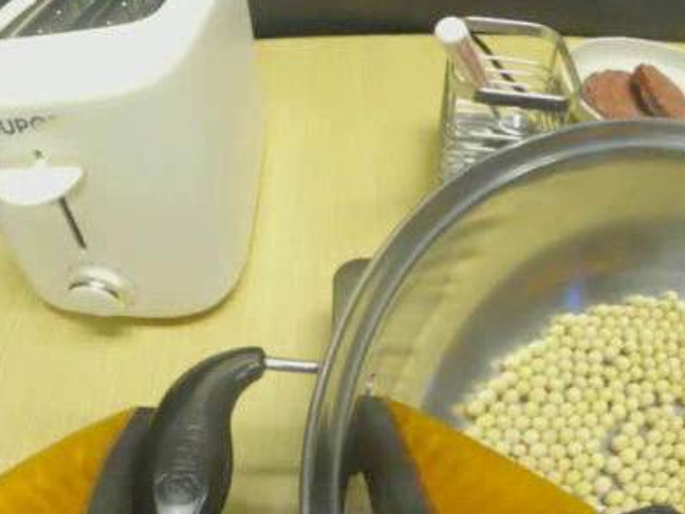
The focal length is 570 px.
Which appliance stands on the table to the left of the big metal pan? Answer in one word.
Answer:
Toaster
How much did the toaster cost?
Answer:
I can't tell the toaster's price from what I see.
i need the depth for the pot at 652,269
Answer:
23.7cm, roughly.
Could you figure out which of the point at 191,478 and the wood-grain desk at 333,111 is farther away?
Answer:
The wood-grain desk is the farther one.
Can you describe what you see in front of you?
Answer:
I see a light wood-look table with a white toaster on the left and a large metal pan holding many small, round, pale yellow beans on the right. Behind the pan are a wire basket with a pen-like item in it and a white dish holding reddish-brown pieces. My orange and black gripper fingers reach in from the bottom, near the pan's rim.
